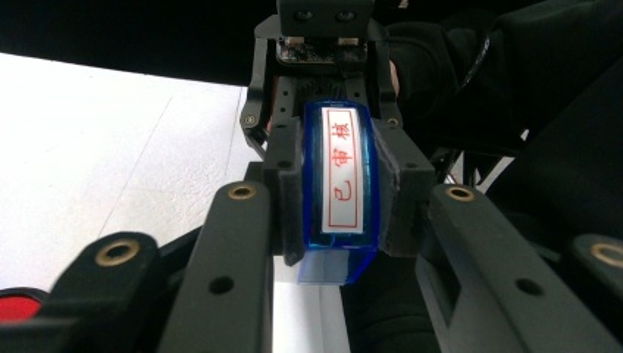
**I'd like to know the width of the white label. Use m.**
~0.014 metres.

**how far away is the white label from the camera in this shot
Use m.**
~0.109 metres.

